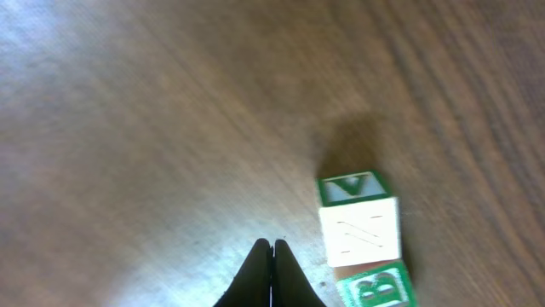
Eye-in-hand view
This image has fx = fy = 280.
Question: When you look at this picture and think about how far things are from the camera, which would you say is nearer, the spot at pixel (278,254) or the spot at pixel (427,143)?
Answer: spot at pixel (278,254)

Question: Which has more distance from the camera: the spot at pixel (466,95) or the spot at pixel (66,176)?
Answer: spot at pixel (66,176)

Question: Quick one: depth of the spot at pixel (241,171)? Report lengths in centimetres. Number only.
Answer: 13.9

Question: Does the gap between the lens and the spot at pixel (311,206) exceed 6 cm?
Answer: Yes

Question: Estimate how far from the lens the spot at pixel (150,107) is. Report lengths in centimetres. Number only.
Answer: 13.1

